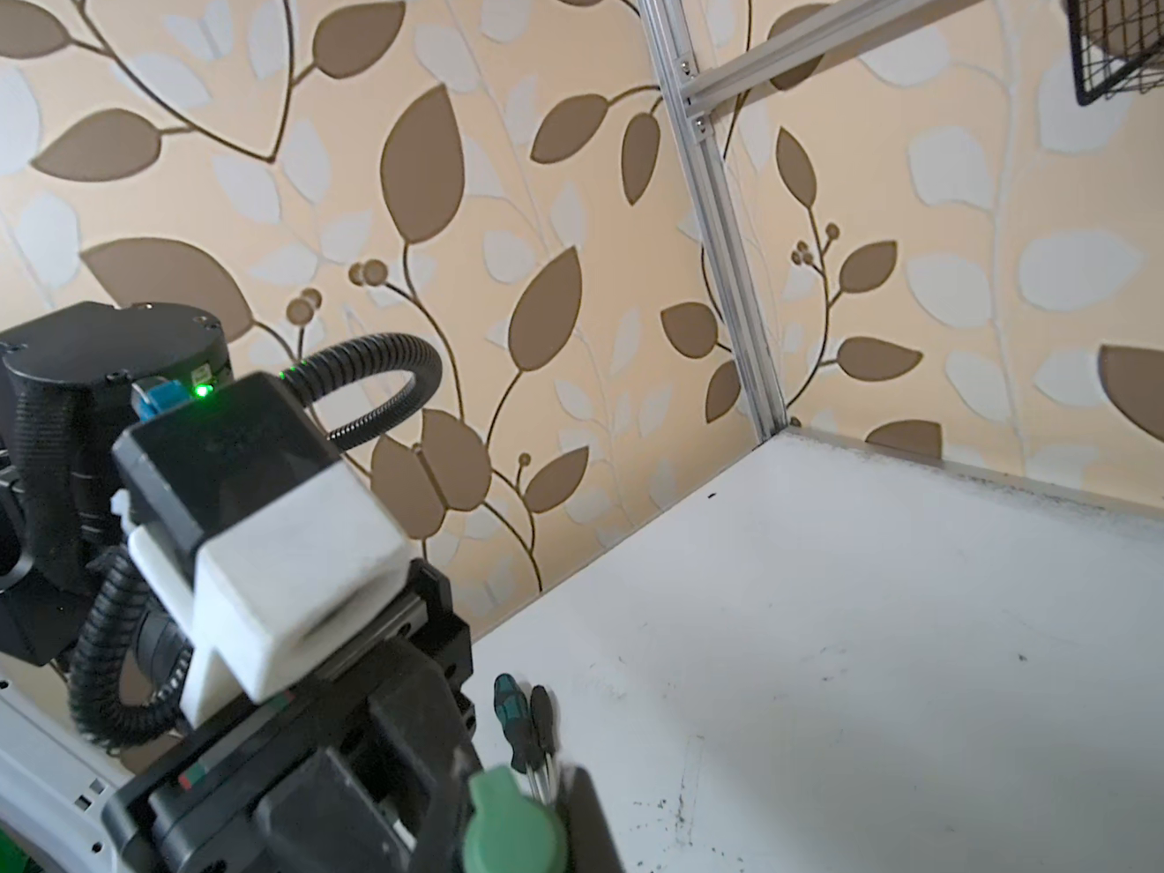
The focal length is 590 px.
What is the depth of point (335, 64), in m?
0.606
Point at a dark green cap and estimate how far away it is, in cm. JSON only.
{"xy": [513, 840], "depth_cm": 7.0}
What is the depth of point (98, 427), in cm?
16.7
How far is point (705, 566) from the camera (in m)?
0.654
